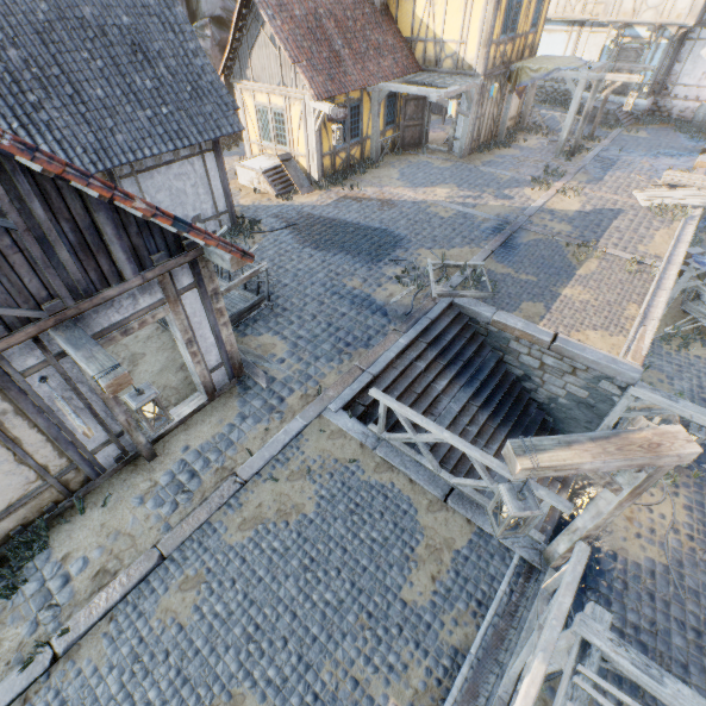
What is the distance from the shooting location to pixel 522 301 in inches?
375

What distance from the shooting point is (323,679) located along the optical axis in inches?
174

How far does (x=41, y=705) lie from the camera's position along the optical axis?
13.8ft

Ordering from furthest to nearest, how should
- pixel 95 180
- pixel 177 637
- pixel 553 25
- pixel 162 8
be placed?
pixel 553 25
pixel 162 8
pixel 177 637
pixel 95 180

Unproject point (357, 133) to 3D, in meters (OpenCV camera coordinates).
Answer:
(0.18, -8.88, 15.37)

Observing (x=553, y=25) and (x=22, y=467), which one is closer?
(x=22, y=467)

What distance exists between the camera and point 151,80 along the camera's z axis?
8805 millimetres

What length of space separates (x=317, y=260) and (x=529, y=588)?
8880 millimetres

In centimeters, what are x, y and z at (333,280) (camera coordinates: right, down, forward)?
(-52, -195, 1020)

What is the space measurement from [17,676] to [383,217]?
12.9m

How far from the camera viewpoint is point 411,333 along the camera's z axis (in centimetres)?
861

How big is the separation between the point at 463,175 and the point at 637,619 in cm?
1472

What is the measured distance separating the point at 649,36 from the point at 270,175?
64.4ft

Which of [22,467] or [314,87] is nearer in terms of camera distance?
[22,467]

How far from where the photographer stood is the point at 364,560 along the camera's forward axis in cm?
531

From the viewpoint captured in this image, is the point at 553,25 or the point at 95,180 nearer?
the point at 95,180

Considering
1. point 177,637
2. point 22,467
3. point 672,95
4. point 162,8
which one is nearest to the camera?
point 177,637

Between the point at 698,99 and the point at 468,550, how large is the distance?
2635 centimetres

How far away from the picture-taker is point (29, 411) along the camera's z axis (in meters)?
4.72

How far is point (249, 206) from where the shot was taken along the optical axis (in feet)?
44.6

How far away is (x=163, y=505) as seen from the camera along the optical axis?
584cm

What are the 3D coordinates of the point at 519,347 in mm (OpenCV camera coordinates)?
(3958, -147, 9173)

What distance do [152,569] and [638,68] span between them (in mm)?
23485
